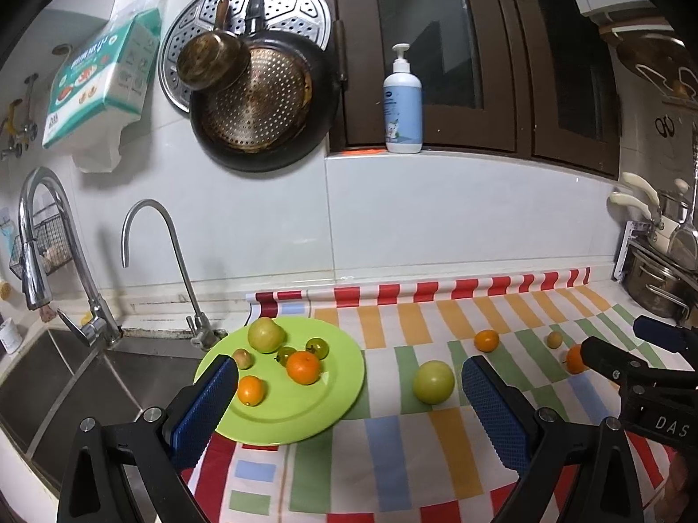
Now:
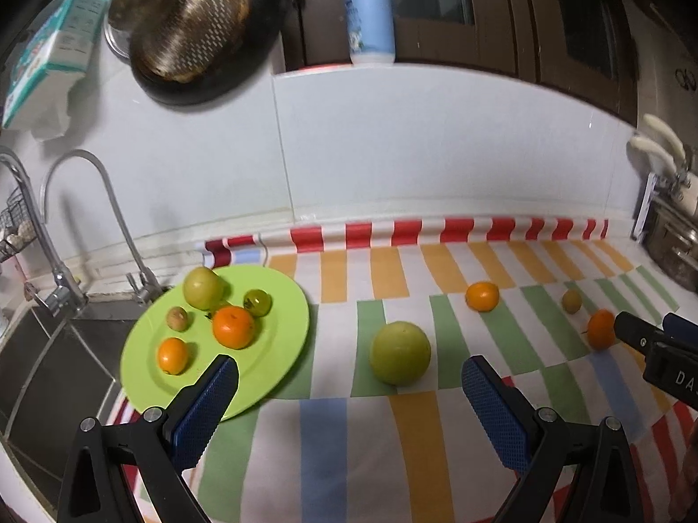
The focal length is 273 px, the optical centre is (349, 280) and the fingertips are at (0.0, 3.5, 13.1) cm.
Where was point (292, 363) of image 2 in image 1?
[357, 394]
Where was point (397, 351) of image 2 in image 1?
[434, 381]
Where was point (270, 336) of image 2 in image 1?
[332, 374]
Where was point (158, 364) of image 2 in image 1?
[238, 397]
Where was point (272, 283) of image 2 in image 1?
[325, 332]
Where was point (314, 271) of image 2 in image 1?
[355, 323]
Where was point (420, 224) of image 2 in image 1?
[436, 284]
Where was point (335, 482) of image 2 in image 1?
[398, 472]
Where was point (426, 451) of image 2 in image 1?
[457, 446]
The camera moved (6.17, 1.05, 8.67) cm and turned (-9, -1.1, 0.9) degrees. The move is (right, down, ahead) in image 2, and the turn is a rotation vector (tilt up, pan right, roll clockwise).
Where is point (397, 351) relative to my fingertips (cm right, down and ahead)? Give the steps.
Match in image 1: (434, 381)
Lens distortion: too large to triangulate
Depth by eye ≈ 18.8 cm
Right of the camera ≈ 3.4 cm
Down from the camera ≈ 5.1 cm
Offset = (right, down, depth) − fingertips = (3.4, 5.1, 18.8) − (0.0, 3.5, 13.1) = (3.4, 1.6, 5.7) cm
Is that point where the fingertips would close? no
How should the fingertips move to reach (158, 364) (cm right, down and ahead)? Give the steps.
Match in image 1: (238, 397)
Lens distortion: too large to triangulate
Depth by eye ≈ 20.1 cm
Right of the camera ≈ -17.9 cm
Down from the camera ≈ 7.9 cm
Offset = (right, down, depth) − fingertips = (-17.9, 7.9, 20.1) − (0.0, 3.5, 13.1) = (-17.9, 4.4, 7.0) cm
Is that point where the fingertips would close? no
